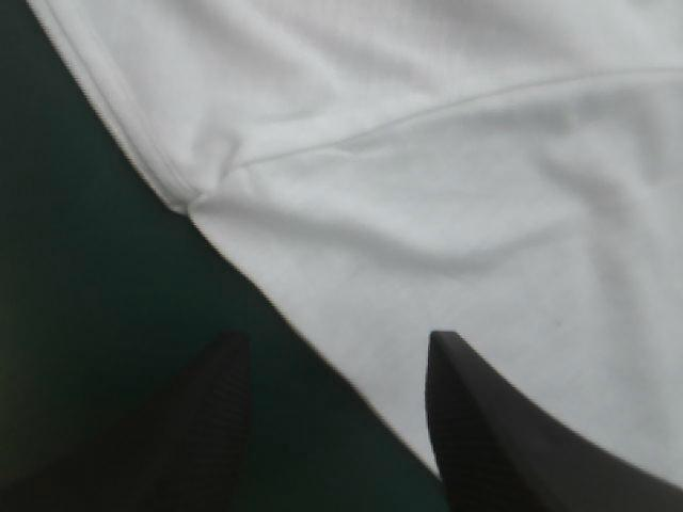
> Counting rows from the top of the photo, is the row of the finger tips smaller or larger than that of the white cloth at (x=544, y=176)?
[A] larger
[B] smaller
A
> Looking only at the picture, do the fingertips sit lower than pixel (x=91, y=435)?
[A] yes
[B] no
B
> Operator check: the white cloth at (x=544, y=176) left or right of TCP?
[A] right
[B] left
A
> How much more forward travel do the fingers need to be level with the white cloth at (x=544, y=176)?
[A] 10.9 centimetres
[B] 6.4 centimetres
B
